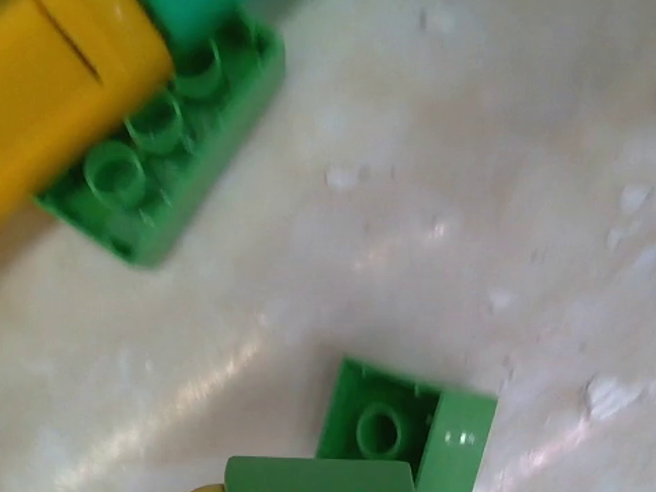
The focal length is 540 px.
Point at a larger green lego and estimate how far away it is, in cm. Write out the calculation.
Position in the image: (132, 193)
Endpoints: (92, 236), (283, 47)
Span in pixels = sqrt((283 - 92)^2 + (236 - 47)^2) = 269 px
Real span ≈ 6.3 cm
Depth = focal length * real span / span in pixels = 540 * 6.3 / 269 = 12.6 cm
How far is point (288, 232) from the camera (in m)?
0.149
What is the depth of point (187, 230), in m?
0.148
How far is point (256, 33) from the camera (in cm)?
12.5
